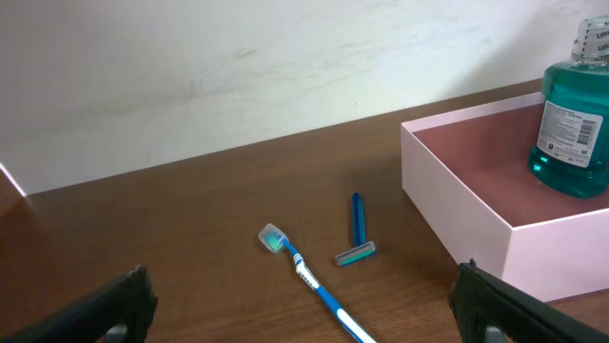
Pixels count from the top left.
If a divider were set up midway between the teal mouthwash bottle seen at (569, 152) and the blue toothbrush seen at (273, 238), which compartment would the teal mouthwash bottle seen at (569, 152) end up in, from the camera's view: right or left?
right

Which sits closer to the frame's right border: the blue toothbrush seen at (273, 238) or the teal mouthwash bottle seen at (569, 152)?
the teal mouthwash bottle

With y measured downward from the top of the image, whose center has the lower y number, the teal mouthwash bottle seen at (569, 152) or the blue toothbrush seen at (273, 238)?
the teal mouthwash bottle

